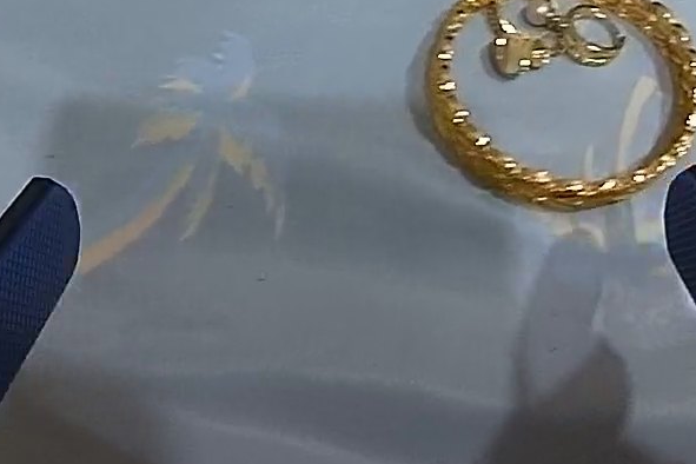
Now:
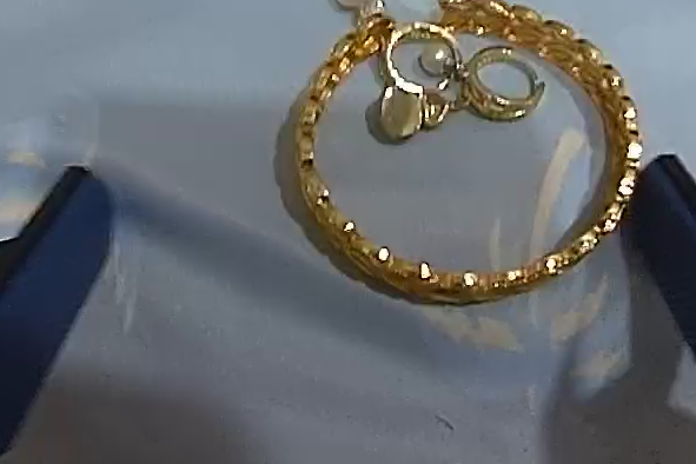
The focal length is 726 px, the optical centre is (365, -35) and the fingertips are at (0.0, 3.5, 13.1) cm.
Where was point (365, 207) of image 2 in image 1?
[491, 127]
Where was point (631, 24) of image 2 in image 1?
out of view
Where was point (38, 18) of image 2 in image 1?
out of view
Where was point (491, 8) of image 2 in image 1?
out of view
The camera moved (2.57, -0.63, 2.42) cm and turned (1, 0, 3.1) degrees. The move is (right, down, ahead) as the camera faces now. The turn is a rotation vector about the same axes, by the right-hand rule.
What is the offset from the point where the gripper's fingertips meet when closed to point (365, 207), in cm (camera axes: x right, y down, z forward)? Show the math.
Match in image 1: (491, 127)
Lens distortion: small
Corrected for the turn = (491, 127) rotated by (-1, 0, -3.1) degrees = (500, 133)
Parallax in x = 500 - 365 = 135 px
Pixels from centre = 500 - 365 = 135 px
Depth = (focal length · move right - pixels from centre · move ahead) / parallax = (726 · 2.57 - 135 · 2.42) / 135 = (1865.82 - 326.7) / 135 = 1539.12 / 135 = 11.4 cm
Right of the camera ≈ 0.0 cm
Down from the camera ≈ 4.0 cm
From the fingertips = (right, down, depth) - fingertips = (0.0, 4.0, 11.4) - (0.0, 3.5, 13.1) = (0.0, 0.5, -1.7) cm
Would closing now pinch that exact spot? yes
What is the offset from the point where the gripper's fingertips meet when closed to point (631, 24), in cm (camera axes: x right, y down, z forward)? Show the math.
Match in image 1: out of view, so can't triangulate
Depth by eye ≈ 13.8 cm
Right of the camera ≈ 5.3 cm
Down from the camera ≈ 1.2 cm
From the fingertips = (right, down, depth) - fingertips = (5.3, 1.2, 13.8) - (0.0, 3.5, 13.1) = (5.3, -2.3, 0.7) cm
Would closing now pinch that exact spot? no
